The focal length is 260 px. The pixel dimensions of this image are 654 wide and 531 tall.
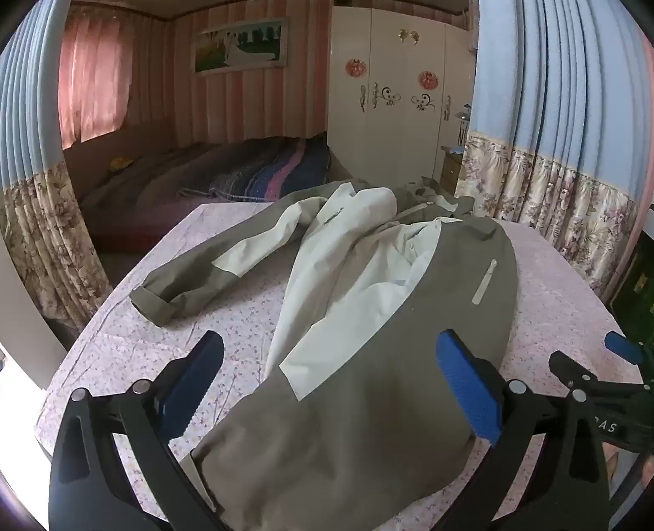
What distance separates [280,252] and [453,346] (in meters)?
0.420

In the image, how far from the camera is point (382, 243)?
430mm

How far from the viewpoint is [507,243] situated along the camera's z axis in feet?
1.344

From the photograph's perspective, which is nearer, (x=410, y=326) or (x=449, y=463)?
(x=449, y=463)

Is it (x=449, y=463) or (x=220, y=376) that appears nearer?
(x=449, y=463)

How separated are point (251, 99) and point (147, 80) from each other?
5.018 ft

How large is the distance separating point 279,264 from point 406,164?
266.9cm

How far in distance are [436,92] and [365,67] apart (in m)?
0.804

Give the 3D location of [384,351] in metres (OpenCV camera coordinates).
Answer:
(0.052, 0.077, 0.220)

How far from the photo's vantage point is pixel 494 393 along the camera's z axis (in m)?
0.062

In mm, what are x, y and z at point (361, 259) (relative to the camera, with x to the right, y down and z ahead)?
(52, -9, 393)

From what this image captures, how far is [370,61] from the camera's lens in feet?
6.695

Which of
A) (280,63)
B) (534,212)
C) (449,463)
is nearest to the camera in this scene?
(449,463)

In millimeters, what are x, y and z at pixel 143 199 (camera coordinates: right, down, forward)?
(-1312, -464, 1470)

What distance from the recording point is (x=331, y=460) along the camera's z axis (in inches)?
5.66

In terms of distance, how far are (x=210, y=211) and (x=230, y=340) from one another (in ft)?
1.502

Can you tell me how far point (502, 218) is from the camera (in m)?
0.679

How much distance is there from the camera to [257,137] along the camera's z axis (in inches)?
121.42

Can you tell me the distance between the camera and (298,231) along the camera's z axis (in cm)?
45.9

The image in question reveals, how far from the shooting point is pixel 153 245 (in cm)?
164.3

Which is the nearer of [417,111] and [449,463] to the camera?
[449,463]

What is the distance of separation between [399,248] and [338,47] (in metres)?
2.687

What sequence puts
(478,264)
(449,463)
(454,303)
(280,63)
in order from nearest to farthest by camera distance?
(449,463)
(454,303)
(478,264)
(280,63)
